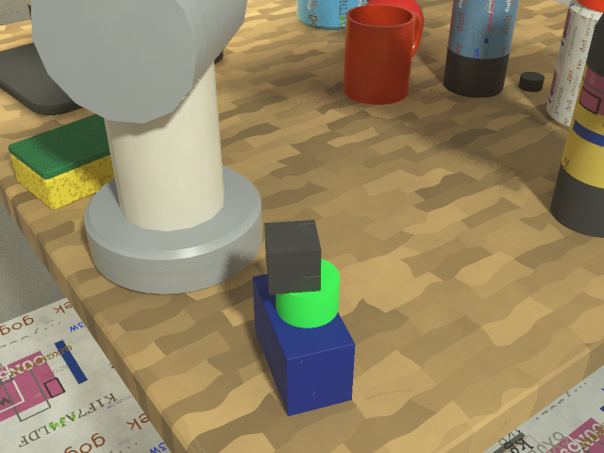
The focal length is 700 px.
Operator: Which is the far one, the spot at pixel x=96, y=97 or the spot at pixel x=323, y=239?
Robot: The spot at pixel x=323, y=239
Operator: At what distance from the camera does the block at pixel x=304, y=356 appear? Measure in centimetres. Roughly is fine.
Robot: Approximately 34 centimetres
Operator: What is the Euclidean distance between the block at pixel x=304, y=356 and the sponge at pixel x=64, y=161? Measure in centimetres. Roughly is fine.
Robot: Approximately 27 centimetres
